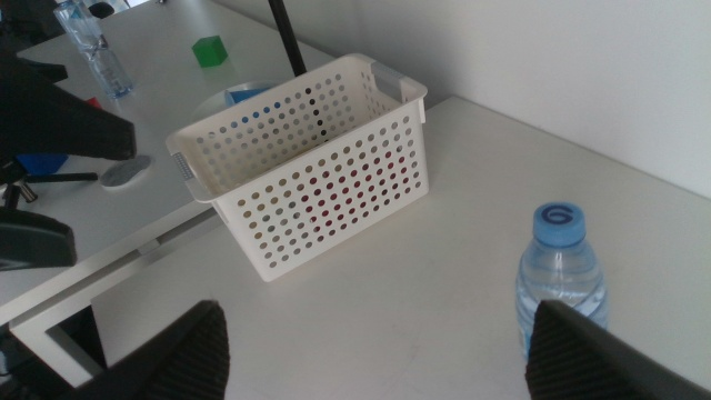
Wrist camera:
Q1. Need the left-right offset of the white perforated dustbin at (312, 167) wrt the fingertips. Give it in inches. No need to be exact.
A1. Left by 2 inches

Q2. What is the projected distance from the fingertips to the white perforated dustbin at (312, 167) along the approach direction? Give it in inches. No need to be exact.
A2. About 16 inches

